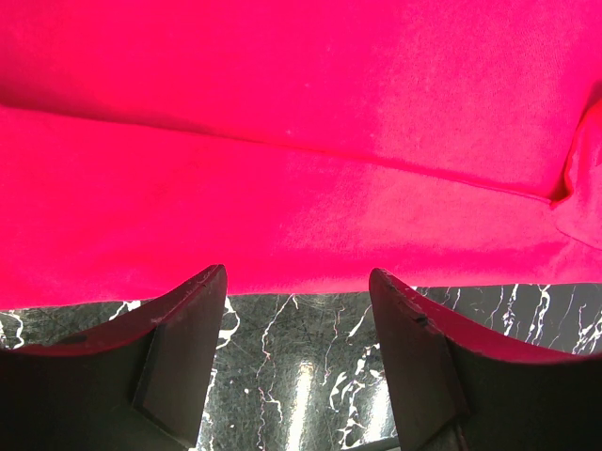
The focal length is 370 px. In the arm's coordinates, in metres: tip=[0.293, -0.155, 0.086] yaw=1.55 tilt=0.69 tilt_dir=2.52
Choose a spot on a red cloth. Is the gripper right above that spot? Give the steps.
Red cloth: at (308, 145)
Spot straight below the gripper: (247, 227)
Error right in the image ≈ 0.038 m
Error up in the image ≈ 0.046 m
Image right, in the arm's axes = (cos(yaw), sin(yaw)) = (cos(1.55), sin(1.55)) = (0.021, 1.000)
Image up, in the arm's axes = (-sin(yaw), cos(yaw)) = (-1.000, 0.021)
Move = error right × image right + error up × image up = 0.038 × (0.021, 1.000) + 0.046 × (-1.000, 0.021) = (-0.045, 0.039) m
Goal = tip + move = (0.293, -0.155) + (-0.045, 0.039) = (0.248, -0.116) m
Length of the move = √((-0.045)² + 0.039²) = 0.060 m
Lined up (within 0.02 m)? 0.060 ≥ 0.02, so no
